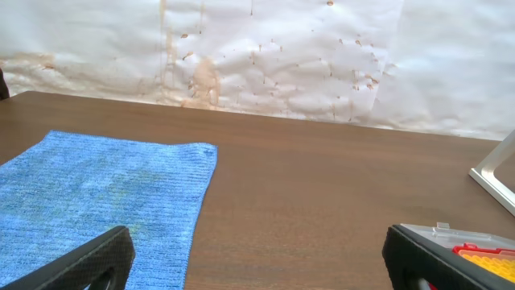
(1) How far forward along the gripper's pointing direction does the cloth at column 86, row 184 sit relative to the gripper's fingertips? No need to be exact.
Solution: Looks like 8 inches.
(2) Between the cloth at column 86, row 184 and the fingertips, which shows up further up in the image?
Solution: In the image, the cloth at column 86, row 184 appears further up.
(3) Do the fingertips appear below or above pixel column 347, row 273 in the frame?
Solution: In the frame, the fingertips are above pixel column 347, row 273.
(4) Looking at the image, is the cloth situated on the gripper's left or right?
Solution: I'm going with left.
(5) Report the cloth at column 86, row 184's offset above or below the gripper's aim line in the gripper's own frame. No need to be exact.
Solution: It's 5 inches down in the gripper's frame.
